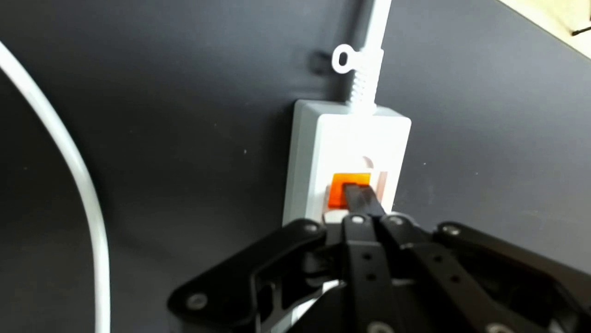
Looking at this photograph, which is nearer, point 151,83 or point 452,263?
point 452,263

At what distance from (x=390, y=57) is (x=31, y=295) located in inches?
9.43

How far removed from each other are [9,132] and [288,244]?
0.467 ft

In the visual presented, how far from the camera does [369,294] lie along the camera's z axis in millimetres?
81

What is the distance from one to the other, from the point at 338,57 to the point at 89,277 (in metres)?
0.182

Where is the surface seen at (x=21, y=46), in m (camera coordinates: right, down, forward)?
(-0.117, -0.052, 0.145)

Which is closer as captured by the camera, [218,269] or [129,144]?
[218,269]

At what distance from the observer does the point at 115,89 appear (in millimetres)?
161

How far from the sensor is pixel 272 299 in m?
0.103

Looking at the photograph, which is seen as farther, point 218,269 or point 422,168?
point 422,168

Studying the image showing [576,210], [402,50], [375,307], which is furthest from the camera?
[576,210]

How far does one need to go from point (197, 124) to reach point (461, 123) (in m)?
0.169

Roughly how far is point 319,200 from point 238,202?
53 mm

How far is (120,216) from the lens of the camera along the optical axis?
0.184 m

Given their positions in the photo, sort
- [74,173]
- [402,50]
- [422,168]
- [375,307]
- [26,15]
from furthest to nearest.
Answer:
[422,168]
[402,50]
[74,173]
[26,15]
[375,307]

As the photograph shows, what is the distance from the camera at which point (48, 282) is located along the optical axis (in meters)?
0.185

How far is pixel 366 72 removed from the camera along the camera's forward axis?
0.168 m

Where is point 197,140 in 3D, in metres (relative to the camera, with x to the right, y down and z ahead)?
(-0.053, -0.015, 0.181)

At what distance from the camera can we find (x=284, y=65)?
0.588ft

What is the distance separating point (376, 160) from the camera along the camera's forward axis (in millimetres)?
173

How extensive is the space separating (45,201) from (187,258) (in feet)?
0.259

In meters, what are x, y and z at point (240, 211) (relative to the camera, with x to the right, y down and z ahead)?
(-0.034, 0.026, 0.204)

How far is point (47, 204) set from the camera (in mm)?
171
